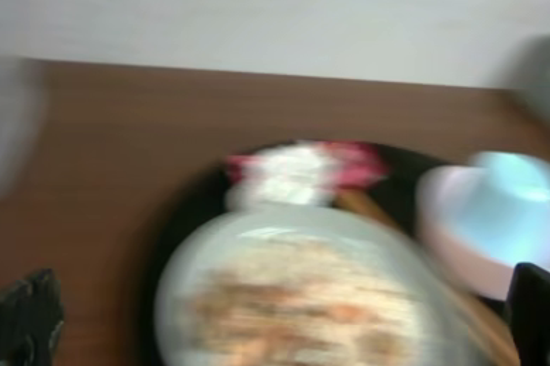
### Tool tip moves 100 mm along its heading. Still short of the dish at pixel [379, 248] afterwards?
Yes

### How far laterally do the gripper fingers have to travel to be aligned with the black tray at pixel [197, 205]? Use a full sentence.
The lateral offset of the black tray at pixel [197, 205] from the gripper fingertips is 72 mm left.

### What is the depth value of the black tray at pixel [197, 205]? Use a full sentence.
Seen from the camera, the black tray at pixel [197, 205] lies at a depth of 366 mm.

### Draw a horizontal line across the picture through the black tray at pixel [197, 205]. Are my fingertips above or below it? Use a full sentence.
The fingertips appear below the black tray at pixel [197, 205] in the picture.

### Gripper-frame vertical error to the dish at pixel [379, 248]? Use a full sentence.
The gripper's vertical error to the dish at pixel [379, 248], expressed in its own frame, is 162 mm down.

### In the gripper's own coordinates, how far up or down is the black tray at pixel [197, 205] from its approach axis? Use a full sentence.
The up/down offset of the black tray at pixel [197, 205] from the tool axis, in the gripper frame, is 145 mm down.

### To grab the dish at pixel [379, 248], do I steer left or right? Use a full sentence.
Horizontally, the dish at pixel [379, 248] is offset from the gripper to the right.

